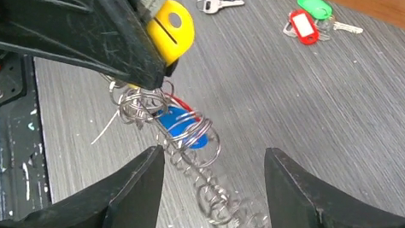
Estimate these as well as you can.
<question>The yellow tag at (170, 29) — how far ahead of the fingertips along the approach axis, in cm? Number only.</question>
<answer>2.0</answer>
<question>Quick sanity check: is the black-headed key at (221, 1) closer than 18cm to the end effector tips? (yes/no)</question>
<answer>No.</answer>
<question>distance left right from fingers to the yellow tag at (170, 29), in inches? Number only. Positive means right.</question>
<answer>-0.6</answer>
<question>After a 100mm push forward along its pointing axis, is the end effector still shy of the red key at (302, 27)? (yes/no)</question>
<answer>Yes.</answer>
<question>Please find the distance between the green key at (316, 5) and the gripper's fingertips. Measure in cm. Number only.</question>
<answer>30.5</answer>
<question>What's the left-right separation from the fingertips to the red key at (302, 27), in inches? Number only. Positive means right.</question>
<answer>+3.9</answer>
